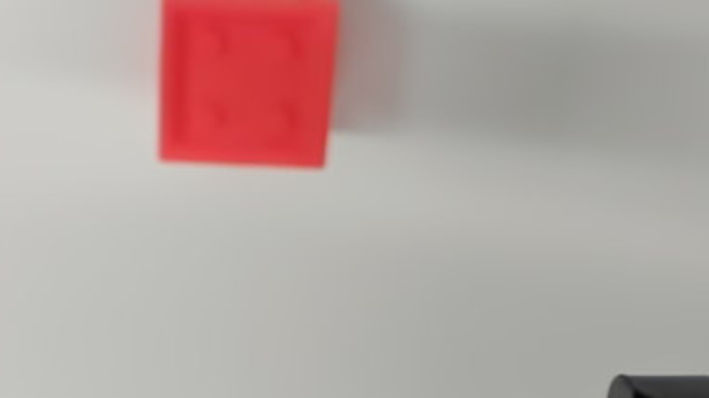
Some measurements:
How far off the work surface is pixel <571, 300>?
Around 0.0cm.
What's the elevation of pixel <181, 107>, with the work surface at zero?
Around 5.0cm.
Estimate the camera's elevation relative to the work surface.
Around 33.0cm.
